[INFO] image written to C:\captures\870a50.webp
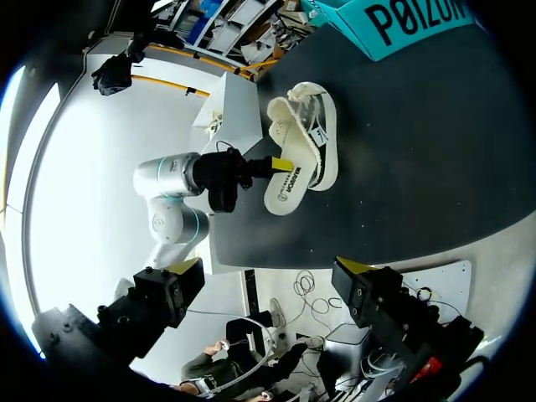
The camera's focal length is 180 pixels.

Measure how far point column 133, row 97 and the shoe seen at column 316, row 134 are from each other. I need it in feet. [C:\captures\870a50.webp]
6.8 ft
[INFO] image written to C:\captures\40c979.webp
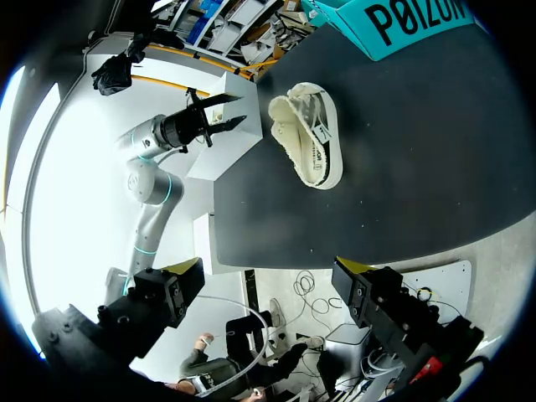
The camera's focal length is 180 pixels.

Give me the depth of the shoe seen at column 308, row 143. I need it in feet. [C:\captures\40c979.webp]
1.1 ft
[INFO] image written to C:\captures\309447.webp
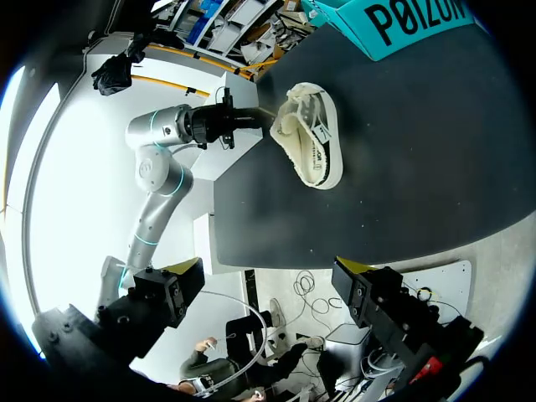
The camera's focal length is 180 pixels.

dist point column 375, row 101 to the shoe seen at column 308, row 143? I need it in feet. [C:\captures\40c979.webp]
0.5 ft
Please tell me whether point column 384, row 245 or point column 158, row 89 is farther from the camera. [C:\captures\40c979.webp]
point column 158, row 89
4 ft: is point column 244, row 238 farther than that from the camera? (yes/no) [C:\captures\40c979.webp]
no
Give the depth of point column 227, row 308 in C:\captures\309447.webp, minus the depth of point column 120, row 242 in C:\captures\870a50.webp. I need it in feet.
1.5 ft
